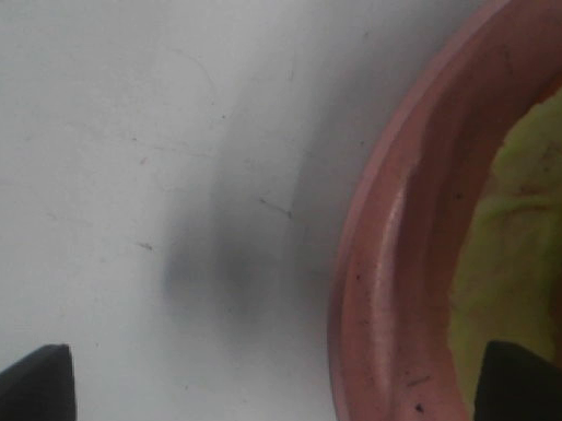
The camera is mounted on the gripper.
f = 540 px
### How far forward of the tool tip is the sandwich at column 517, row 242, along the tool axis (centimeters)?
3.3 cm.

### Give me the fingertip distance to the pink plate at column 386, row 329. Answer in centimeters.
That's about 5.5 cm.

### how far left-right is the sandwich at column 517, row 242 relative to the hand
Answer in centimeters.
About 6.5 cm right, I think.

